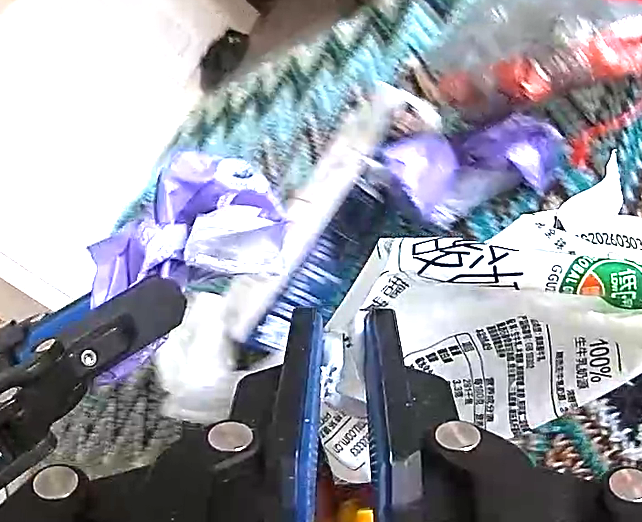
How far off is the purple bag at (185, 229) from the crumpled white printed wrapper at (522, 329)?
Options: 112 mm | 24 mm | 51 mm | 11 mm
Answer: 112 mm
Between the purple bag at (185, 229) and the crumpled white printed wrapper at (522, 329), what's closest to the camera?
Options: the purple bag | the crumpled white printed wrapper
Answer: the crumpled white printed wrapper
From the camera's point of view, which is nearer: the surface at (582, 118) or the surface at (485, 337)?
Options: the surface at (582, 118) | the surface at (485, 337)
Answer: the surface at (485, 337)
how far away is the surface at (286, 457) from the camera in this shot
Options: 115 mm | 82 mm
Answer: 82 mm
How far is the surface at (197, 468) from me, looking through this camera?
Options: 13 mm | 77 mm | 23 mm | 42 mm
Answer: 77 mm
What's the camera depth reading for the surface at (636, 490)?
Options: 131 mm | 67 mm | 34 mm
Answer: 67 mm
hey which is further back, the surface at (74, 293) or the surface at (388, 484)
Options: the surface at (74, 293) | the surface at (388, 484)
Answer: the surface at (74, 293)
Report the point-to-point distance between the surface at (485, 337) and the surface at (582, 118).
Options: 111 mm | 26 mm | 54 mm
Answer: 111 mm
